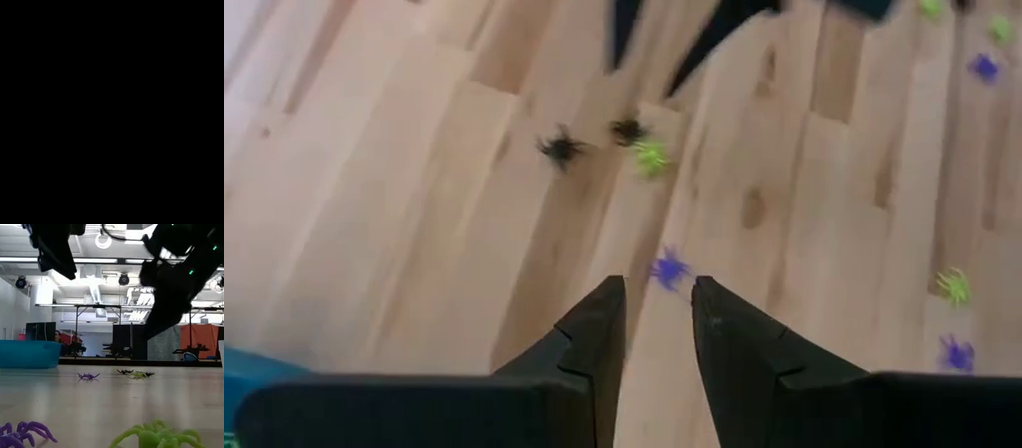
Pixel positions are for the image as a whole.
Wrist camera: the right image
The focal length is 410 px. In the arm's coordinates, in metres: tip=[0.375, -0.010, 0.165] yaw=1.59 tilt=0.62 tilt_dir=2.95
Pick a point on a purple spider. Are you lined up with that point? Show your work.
Purple spider: at (670, 266)
Going straight down, the gripper lands at: (603, 319)
Error right in the picture ≈ 0.048 m
Error up in the picture ≈ 0.037 m
Picture right, in the arm's axes = (cos(yaw), sin(yaw)) = (cos(1.59), sin(1.59)) = (-0.019, 1.000)
Picture up, in the arm's axes = (-sin(yaw), cos(yaw)) = (-1.000, -0.019)
Move = error right × picture right + error up × picture up = 0.048 × (-0.019, 1.000) + 0.037 × (-1.000, -0.019) = (-0.038, 0.047) m
Goal = tip + move = (0.375, -0.010) + (-0.038, 0.047) = (0.337, 0.037) m
Length of the move = √((-0.038)² + 0.047²) = 0.060 m
Lined up (within 0.02 m)? 0.060 ≥ 0.02, so no
